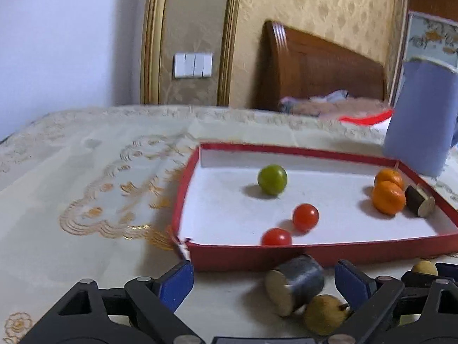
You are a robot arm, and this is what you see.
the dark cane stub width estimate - 4 cm
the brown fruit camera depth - 15 cm
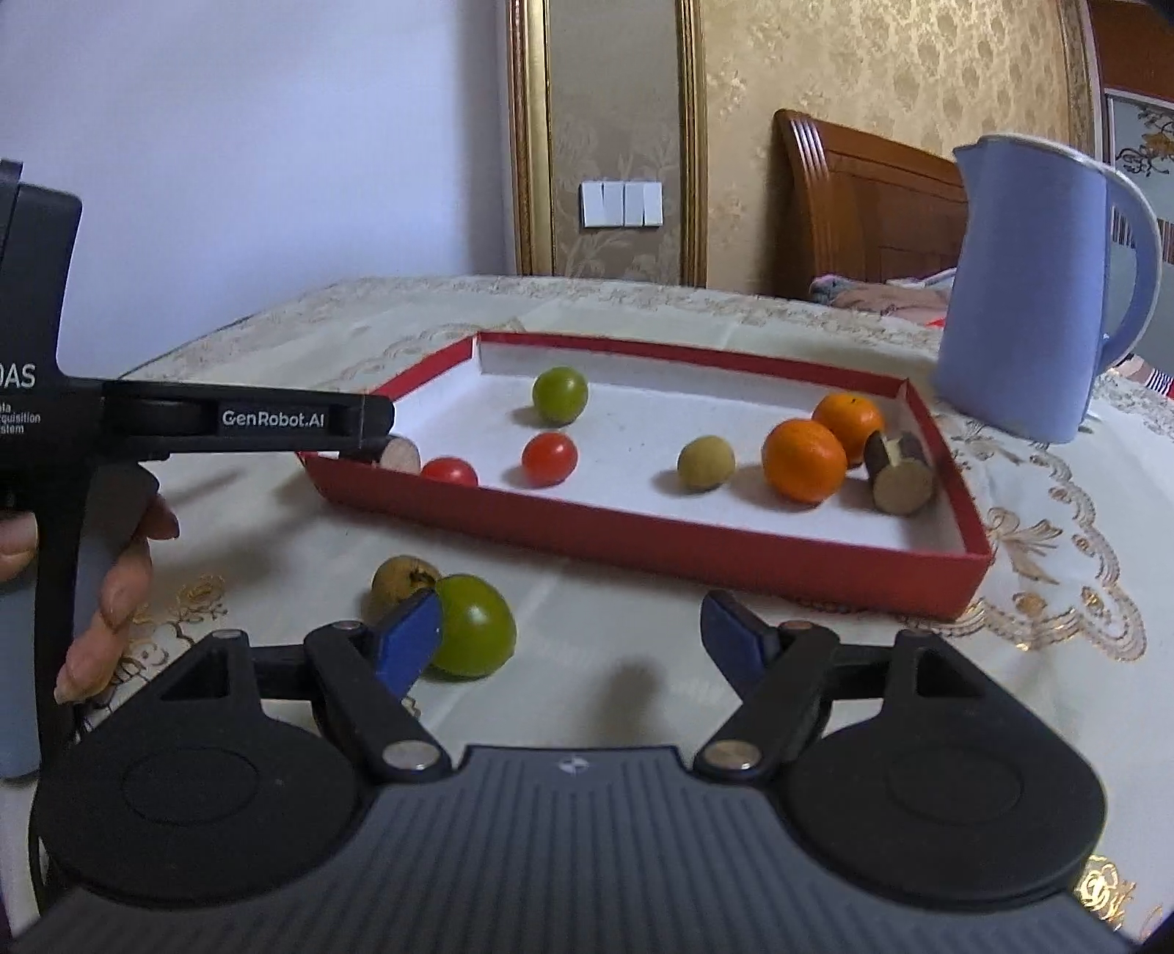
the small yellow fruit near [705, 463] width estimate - 3 cm
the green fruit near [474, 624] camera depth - 17 cm
